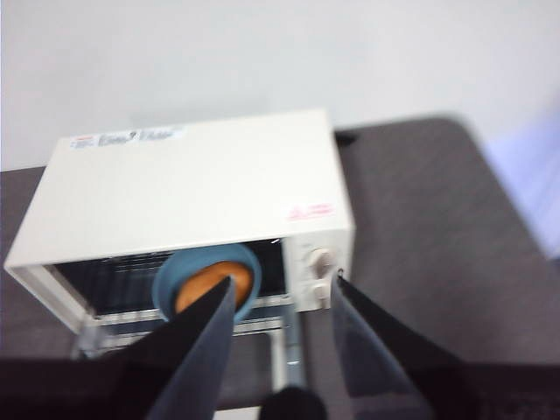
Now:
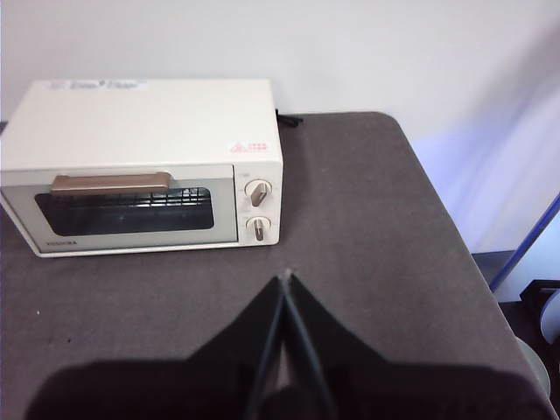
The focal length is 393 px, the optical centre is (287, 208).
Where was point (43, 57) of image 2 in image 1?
[71, 96]
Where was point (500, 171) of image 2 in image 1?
out of view
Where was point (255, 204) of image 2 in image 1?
[316, 274]
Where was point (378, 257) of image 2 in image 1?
[464, 313]
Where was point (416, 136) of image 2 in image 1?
[487, 140]
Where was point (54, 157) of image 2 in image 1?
[85, 242]
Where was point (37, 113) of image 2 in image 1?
[64, 181]
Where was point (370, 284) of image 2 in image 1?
[458, 351]
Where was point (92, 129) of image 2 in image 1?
[125, 198]
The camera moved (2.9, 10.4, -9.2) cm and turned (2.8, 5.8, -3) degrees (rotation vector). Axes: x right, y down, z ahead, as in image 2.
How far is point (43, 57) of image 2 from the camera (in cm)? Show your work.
In image 1: (71, 96)
Lens distortion: small
Corrected for the turn = (71, 96) rotated by (-2.8, -5.8, 3) degrees = (26, 97)
Parallax in y = 97 - 57 = 40 px
Pixels from centre = 97 - 208 = -111 px
Depth = (focal length * move down - pixels from centre * move ahead) / parallax = (393 * 10.4 - (-111) * (-9.2)) / 40 = (4087.2 - 1021.2) / 40 = 3066 / 40 = 76.7 cm
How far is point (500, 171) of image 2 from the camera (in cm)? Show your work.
In image 1: out of view, so can't triangulate
Estimated depth ≈ 122.6 cm
